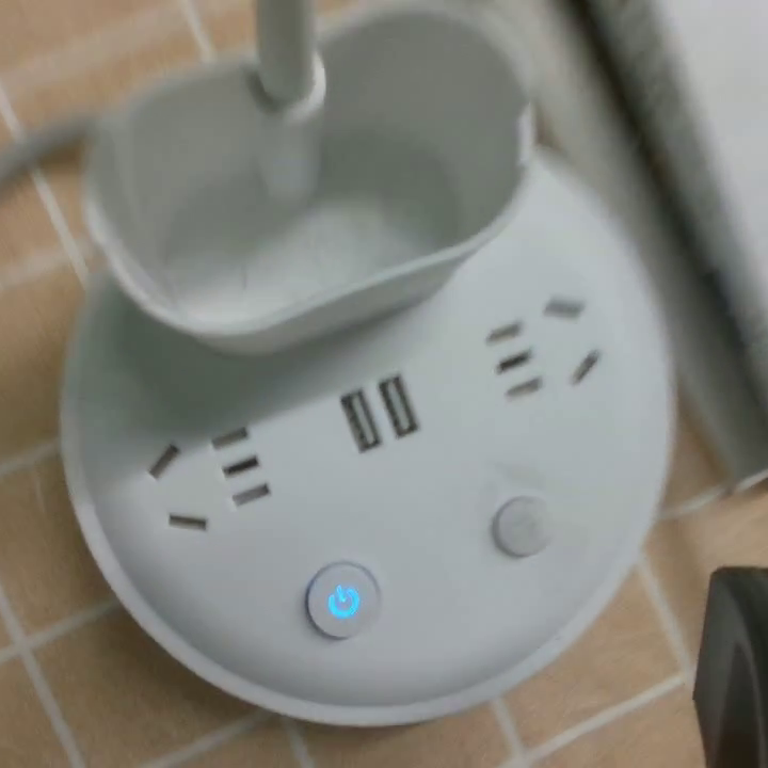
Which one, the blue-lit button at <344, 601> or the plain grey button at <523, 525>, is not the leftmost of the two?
the plain grey button

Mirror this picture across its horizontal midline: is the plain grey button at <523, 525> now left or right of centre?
right

